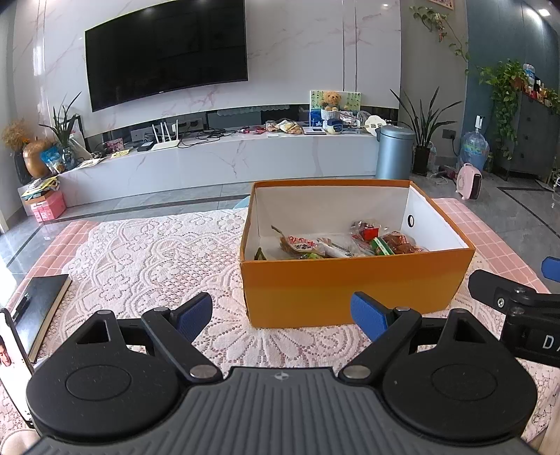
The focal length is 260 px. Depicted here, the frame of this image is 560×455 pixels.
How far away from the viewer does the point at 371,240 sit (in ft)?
1.49

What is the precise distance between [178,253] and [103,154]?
185.7 centimetres

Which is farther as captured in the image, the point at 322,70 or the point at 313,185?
the point at 322,70

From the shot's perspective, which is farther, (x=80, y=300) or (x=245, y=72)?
(x=245, y=72)

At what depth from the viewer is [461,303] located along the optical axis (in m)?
0.33

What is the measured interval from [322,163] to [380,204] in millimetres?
1359

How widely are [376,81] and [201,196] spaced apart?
1.56 m

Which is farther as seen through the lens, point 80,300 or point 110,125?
point 110,125

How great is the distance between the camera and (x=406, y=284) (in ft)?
0.95

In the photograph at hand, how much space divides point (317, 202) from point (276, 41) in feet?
5.33

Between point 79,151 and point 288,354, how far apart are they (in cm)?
225.9

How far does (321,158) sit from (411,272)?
1.56 metres

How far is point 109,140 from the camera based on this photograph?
1705mm

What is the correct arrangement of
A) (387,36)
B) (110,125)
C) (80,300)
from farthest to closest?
(110,125), (387,36), (80,300)

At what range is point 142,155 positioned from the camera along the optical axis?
5.111 ft

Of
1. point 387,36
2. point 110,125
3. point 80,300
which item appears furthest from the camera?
point 110,125

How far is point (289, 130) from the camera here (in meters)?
1.71

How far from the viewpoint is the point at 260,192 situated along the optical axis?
44.7cm

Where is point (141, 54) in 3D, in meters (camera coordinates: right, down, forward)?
(-0.962, -1.236, 1.283)

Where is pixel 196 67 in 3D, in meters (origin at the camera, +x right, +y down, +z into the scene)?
(-0.568, -1.117, 1.419)

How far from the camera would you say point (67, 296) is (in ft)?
1.19

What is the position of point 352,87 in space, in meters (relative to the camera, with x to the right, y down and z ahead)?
(0.536, -1.104, 1.696)

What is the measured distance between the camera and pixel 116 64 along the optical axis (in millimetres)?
1281
